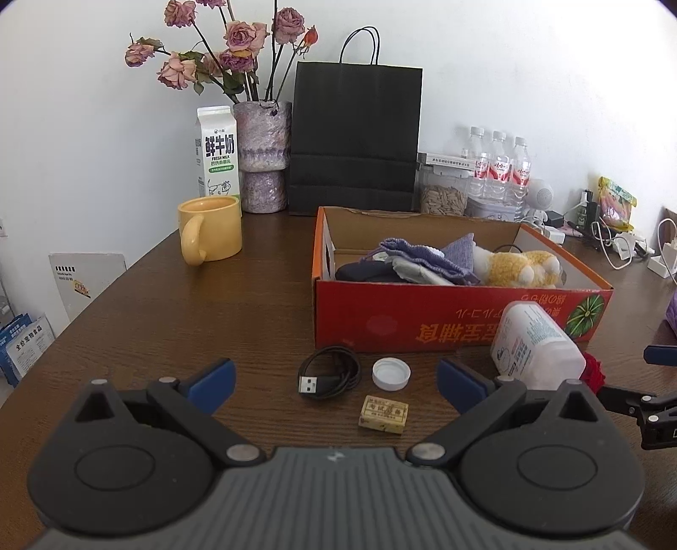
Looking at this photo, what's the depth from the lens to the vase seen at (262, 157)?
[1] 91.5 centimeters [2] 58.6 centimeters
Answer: 2
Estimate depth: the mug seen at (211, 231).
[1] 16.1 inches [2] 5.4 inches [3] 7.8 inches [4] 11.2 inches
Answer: 1
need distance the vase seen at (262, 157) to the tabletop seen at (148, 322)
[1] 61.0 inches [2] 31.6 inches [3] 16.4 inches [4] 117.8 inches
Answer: 3
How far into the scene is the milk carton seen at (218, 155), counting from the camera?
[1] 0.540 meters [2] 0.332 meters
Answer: 1
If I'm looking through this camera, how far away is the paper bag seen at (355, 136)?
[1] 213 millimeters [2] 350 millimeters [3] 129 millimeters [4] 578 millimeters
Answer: 4
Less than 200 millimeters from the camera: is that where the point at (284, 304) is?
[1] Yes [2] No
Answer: 2
